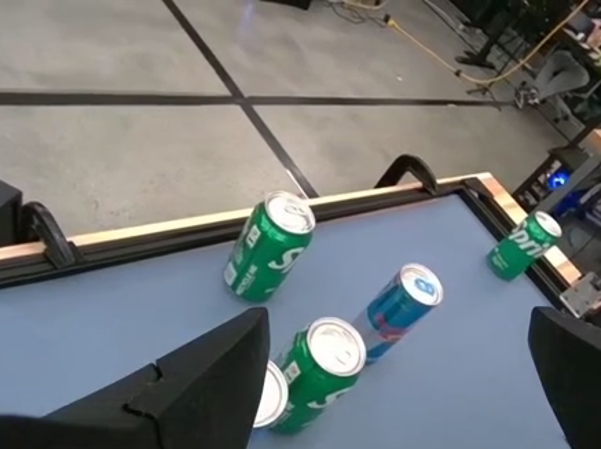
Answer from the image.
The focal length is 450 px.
How far ahead along the tool axis is the blue can from the TCP? Use cm. A rough figure will do. Leave out the unit. Answer: 31
Is the blue can sitting left or right of the fingertips? Answer: right
